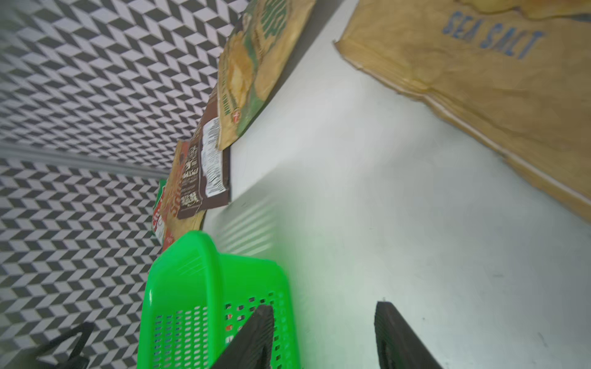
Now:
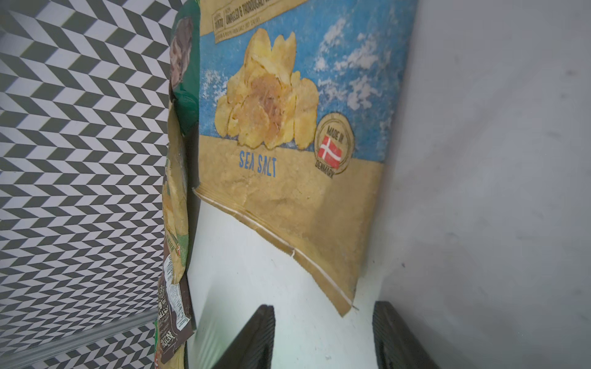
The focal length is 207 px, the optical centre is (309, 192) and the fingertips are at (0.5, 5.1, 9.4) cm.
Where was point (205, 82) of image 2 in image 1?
out of view
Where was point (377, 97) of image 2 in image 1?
out of view
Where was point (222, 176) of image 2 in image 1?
[405, 36]
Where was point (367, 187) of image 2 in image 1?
out of view
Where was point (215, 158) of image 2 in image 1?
[398, 10]
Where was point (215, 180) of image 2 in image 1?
[385, 40]
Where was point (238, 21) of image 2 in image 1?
out of view
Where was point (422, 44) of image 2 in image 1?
out of view
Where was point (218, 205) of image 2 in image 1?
[371, 73]
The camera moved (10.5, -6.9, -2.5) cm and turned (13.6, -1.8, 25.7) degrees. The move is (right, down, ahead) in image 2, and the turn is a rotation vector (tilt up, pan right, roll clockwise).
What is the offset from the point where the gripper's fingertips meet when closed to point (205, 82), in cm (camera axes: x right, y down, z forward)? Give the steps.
Match in image 1: out of view, so can't triangulate
Estimated depth: about 20.0 cm
Right of the camera: about -10.1 cm
Down from the camera: about -10.0 cm
From the fingertips = (right, down, depth) - fingertips = (-10.1, -10.0, 20.0) - (0.5, 5.1, 9.4) = (-10.6, -15.1, 10.6) cm
Between the fingers? no
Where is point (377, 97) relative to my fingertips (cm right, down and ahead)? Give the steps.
Match in image 1: out of view, so can't triangulate
Estimated depth: about 8.8 cm
Right of the camera: about 2.9 cm
Down from the camera: about -3.8 cm
From the fingertips = (right, down, depth) - fingertips = (2.9, -3.8, 8.8) - (0.5, 5.1, 9.4) = (2.4, -8.9, -0.6) cm
Between the fingers? no
